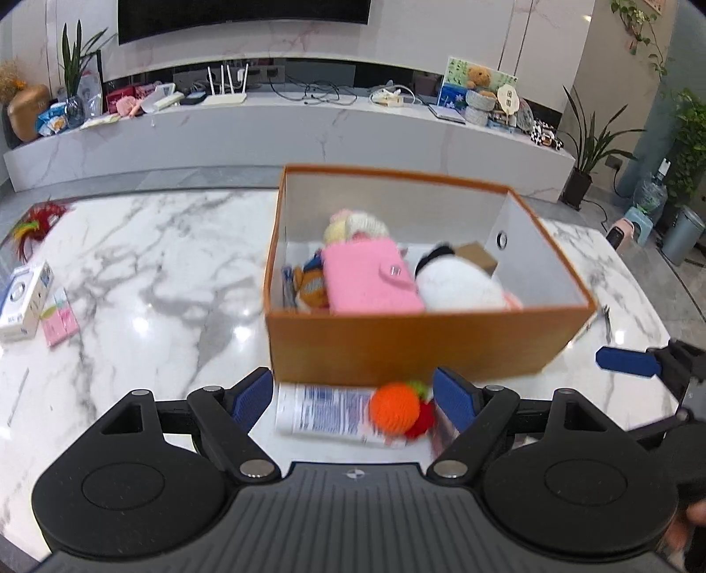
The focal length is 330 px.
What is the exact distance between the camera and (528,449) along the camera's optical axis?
63 millimetres

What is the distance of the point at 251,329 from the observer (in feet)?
1.046

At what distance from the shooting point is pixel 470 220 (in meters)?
0.399

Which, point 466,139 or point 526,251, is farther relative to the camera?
point 466,139

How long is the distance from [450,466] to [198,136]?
4.917 ft

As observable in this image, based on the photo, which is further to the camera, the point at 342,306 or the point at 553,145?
the point at 553,145

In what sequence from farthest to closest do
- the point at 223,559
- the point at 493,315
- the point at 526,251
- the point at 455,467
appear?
the point at 526,251, the point at 493,315, the point at 455,467, the point at 223,559

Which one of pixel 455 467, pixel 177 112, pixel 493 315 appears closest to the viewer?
pixel 455 467

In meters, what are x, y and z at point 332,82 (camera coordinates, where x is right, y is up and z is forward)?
(-0.114, 1.030, 1.303)

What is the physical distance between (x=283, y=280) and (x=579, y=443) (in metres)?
0.264

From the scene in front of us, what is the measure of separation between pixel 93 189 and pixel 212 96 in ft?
2.351

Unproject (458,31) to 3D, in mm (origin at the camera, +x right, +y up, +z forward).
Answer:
(457, 1211, 1060)

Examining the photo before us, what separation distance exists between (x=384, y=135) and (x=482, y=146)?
44.7cm

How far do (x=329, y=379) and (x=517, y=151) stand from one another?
1.504 metres

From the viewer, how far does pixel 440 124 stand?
3.985 ft

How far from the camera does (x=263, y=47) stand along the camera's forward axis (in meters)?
1.093

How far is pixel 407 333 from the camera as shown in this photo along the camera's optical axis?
0.723ft

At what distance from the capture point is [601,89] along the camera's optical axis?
45.12 inches

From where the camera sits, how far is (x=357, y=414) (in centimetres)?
26.6

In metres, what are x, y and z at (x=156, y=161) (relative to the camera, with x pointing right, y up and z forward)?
(-0.913, 0.645, 1.214)

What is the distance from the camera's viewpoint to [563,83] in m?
1.194

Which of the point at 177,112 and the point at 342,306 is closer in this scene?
the point at 342,306

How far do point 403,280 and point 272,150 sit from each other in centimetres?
124.1
